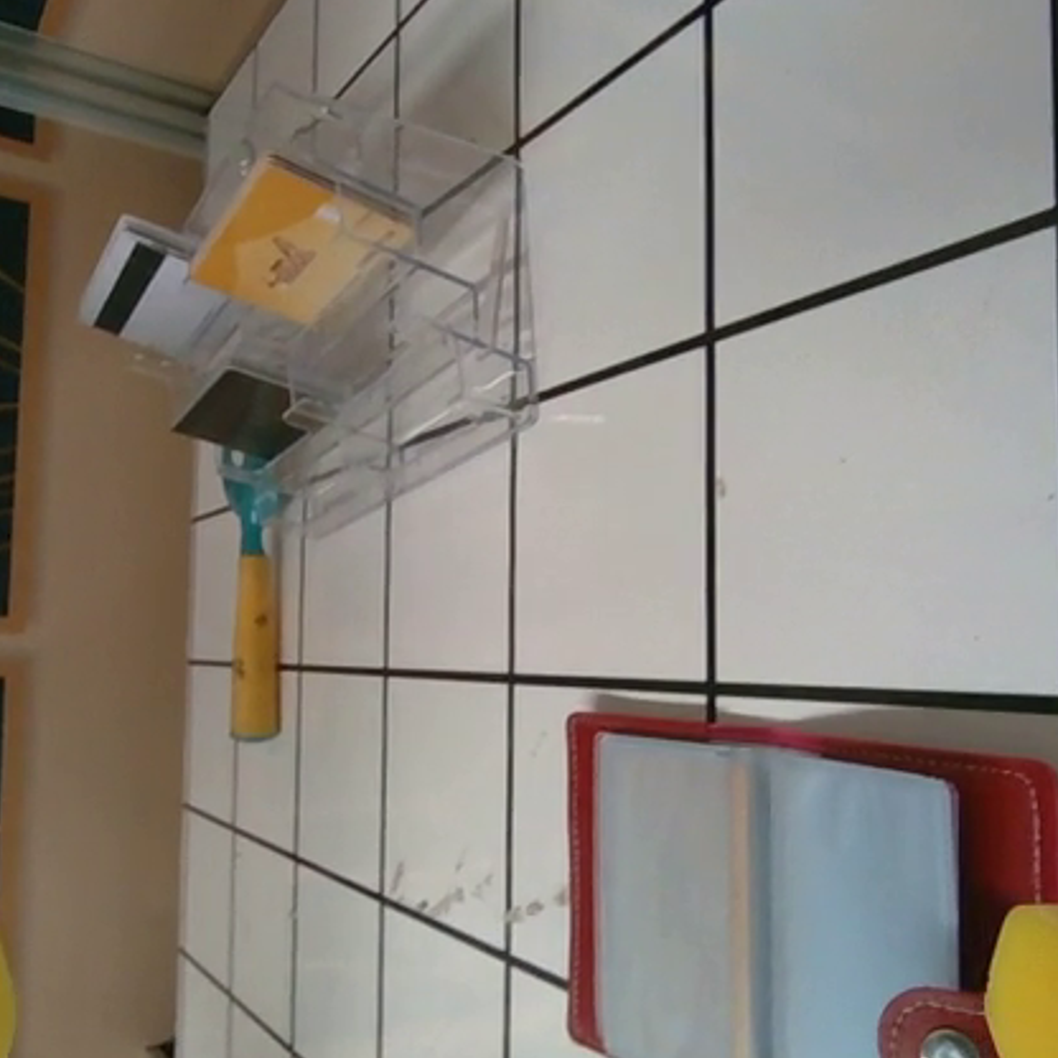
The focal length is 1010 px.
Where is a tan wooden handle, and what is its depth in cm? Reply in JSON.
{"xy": [258, 718], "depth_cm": 54.3}
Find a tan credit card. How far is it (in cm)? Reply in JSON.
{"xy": [291, 242], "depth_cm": 35.4}
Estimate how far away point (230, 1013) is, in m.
0.606
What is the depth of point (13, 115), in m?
0.731
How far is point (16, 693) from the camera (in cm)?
71.6
